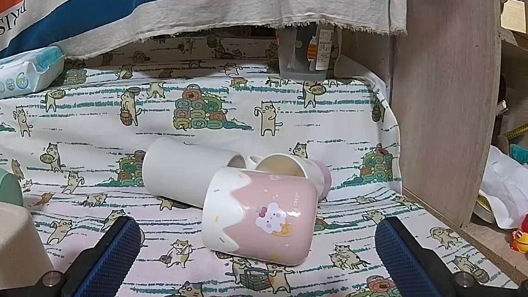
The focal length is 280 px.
From the white cup at (178, 171), in which camera directions and by how much does the pink cup at (257, 215) lie? Left/right, up/down, forward/back please. Report lengths in m. Count right and up and forward as positive.
Answer:
[+0.093, -0.022, -0.099]
Is the pink cup at (257, 215) narrow enough to fit between fingers that open to 0.069 meters? Reply YES or NO.
Answer:
NO
